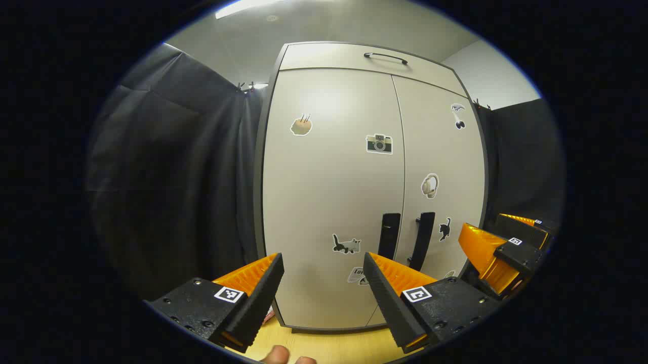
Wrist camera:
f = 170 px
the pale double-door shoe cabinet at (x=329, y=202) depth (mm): 270
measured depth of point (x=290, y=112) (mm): 269
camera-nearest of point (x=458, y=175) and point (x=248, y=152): point (x=458, y=175)
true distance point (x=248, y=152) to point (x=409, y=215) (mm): 919
